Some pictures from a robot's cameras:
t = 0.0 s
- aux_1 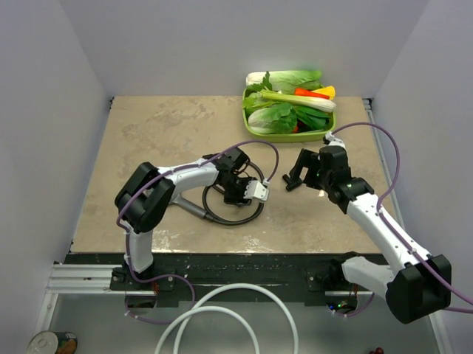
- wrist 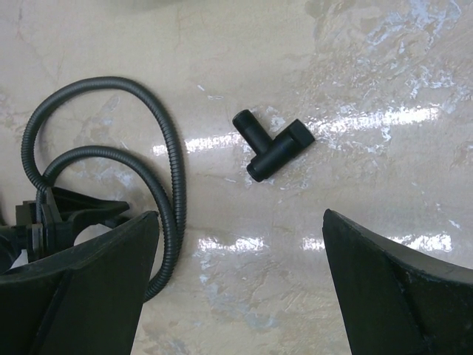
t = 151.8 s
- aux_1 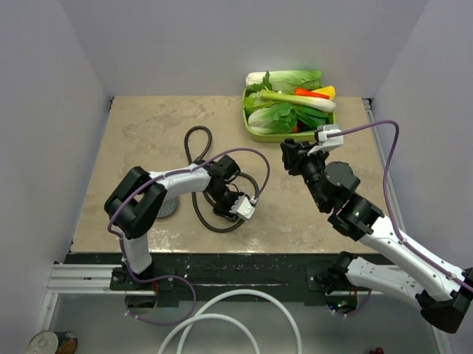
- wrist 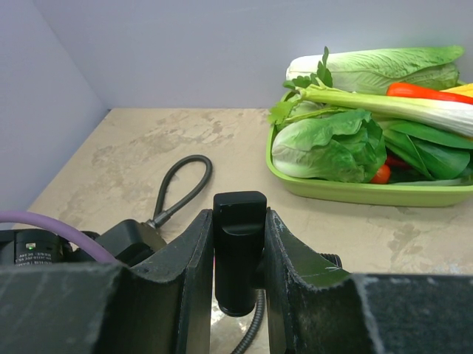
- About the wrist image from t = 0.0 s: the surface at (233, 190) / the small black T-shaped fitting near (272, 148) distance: 6.6 centimeters.
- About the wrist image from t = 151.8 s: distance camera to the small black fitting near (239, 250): 13.3 centimeters.
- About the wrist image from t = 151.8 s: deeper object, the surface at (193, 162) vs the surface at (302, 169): The surface at (193, 162).
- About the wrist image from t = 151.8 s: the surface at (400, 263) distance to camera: 43.1 centimeters.
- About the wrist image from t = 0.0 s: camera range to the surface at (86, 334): 8.1 centimeters.
